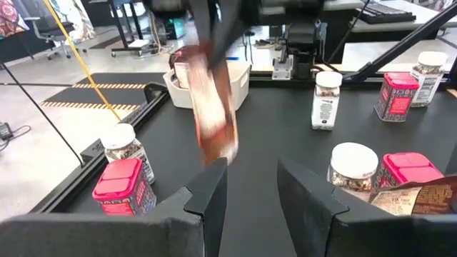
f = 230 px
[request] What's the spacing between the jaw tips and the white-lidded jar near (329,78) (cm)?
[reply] 37 cm
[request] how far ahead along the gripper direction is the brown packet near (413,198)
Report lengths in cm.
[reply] 9 cm
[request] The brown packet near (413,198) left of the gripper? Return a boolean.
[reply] false
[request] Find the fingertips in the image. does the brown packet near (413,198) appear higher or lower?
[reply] lower
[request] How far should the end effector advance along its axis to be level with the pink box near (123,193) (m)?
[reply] 0.13 m
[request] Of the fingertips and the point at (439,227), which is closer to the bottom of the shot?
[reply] the point at (439,227)
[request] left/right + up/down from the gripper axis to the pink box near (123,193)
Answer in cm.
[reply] left by 13 cm, down by 10 cm
